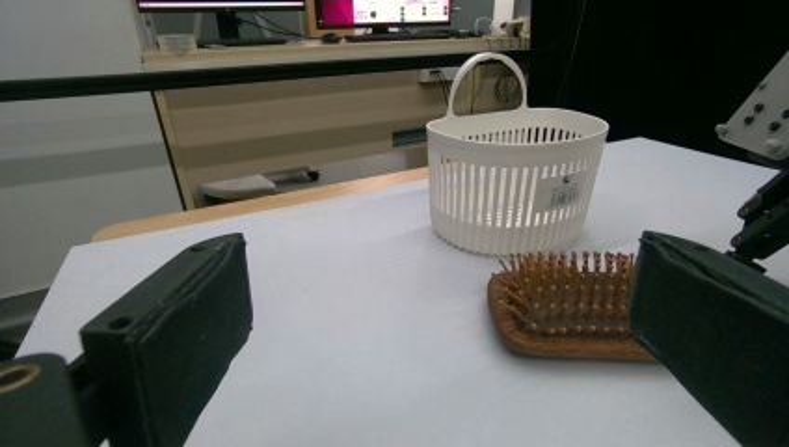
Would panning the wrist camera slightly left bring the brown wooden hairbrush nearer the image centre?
no
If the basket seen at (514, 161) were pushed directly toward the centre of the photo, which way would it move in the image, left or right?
left
